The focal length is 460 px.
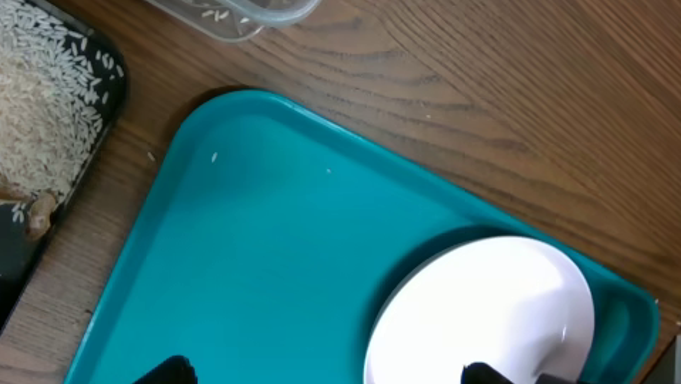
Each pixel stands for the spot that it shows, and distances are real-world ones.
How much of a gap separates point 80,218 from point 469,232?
0.250m

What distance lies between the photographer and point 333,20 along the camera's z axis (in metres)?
0.272

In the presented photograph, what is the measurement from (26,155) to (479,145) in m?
0.273

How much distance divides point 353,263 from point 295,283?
1.62 inches

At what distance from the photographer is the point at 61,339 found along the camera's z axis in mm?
278

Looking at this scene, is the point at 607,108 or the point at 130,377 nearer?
the point at 130,377

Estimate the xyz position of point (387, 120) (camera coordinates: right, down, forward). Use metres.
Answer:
(0.029, -0.045, 0.295)

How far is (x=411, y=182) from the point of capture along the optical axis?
0.302m

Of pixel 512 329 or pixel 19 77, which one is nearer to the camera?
pixel 19 77

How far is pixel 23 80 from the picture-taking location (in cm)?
23.7

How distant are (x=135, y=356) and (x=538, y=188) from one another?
0.298 metres

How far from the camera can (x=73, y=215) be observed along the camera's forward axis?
262 millimetres

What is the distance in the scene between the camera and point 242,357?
30.7 cm

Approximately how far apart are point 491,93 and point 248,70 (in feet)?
0.515

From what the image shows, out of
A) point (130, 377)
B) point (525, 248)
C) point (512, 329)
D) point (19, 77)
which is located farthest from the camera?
point (512, 329)

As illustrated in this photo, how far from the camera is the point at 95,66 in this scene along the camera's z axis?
245 mm

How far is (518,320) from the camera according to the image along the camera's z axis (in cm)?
35.4

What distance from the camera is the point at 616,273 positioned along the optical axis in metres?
0.373

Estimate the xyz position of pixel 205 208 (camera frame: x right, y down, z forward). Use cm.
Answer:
(-8.1, 1.0, 27.7)

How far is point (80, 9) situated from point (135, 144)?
0.241ft

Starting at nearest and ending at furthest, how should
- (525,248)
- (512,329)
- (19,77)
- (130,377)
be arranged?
(19,77)
(130,377)
(525,248)
(512,329)

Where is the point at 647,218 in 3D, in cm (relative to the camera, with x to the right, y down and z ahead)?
(24.3, 2.1, 36.7)

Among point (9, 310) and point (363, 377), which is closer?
point (9, 310)
